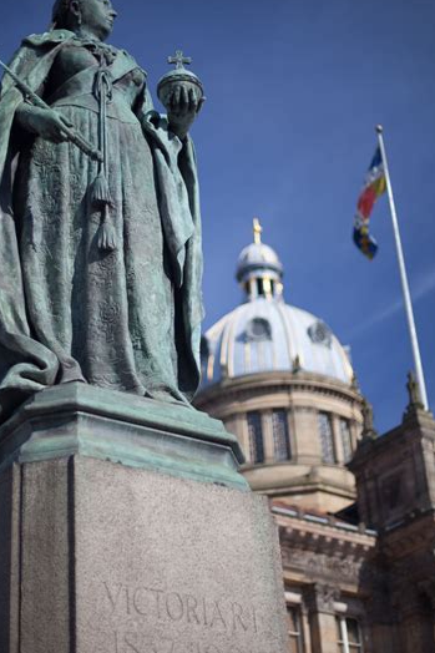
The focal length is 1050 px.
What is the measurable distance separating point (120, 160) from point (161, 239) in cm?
50

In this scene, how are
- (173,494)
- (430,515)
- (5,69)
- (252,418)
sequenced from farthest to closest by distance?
(252,418) → (430,515) → (5,69) → (173,494)

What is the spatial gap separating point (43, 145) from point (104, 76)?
0.63 metres

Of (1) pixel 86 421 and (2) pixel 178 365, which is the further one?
(2) pixel 178 365

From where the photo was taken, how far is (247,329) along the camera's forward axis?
227 feet

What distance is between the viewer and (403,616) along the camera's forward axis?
142 feet

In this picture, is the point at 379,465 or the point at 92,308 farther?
the point at 379,465

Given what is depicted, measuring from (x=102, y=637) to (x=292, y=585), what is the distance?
39.1m

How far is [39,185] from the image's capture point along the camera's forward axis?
18.2 ft

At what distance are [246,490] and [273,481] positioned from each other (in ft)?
180

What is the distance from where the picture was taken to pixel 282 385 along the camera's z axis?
63.9m

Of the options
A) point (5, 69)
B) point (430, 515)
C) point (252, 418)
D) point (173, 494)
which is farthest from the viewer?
point (252, 418)

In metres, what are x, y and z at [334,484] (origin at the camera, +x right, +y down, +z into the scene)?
(6.53, 8.79, 58.74)

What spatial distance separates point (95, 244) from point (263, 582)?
1885mm

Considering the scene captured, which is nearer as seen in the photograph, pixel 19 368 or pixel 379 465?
pixel 19 368

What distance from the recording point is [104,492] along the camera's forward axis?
14.4 ft

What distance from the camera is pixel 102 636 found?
161 inches

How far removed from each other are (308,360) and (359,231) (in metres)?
18.5

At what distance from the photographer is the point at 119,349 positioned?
516 cm

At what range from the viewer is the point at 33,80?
19.3 ft

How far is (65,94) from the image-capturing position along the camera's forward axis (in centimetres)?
599

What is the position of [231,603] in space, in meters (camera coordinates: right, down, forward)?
(0.06, 1.19, 4.55)

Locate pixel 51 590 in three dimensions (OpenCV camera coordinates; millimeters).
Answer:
(-646, 1027, 4111)
